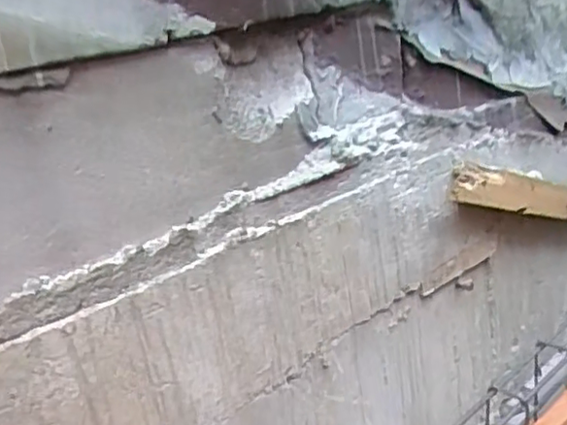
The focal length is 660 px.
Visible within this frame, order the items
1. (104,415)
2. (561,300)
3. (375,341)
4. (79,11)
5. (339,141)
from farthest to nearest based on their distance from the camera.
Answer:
(561,300)
(375,341)
(339,141)
(104,415)
(79,11)

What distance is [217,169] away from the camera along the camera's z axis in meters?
0.73

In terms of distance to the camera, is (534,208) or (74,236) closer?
(74,236)

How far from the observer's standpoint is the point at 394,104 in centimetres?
94.1

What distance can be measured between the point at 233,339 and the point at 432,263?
1.319ft

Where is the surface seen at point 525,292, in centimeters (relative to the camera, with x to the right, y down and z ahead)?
(48.0, 15.9, 130.3)

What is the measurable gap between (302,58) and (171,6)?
0.747 ft

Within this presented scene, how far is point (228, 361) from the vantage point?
0.76 m

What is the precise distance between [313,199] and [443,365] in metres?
0.45

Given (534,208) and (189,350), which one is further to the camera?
(534,208)

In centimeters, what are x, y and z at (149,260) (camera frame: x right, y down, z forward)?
(-13.9, 5.0, 68.0)

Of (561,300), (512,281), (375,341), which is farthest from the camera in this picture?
(561,300)

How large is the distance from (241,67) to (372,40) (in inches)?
8.84

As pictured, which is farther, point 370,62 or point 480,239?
point 480,239

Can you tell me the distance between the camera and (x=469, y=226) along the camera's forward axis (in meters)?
1.08

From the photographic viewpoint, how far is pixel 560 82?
125.2cm

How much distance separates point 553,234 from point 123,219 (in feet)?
3.05

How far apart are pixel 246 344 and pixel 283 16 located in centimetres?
39.3

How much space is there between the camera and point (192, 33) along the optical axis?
678 millimetres

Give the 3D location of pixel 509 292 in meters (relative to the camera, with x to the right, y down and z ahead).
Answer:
(0.429, 0.152, 1.251)

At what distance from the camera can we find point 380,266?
0.92m

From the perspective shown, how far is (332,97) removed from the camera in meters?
0.85

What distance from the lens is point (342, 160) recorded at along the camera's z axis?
85.4 centimetres
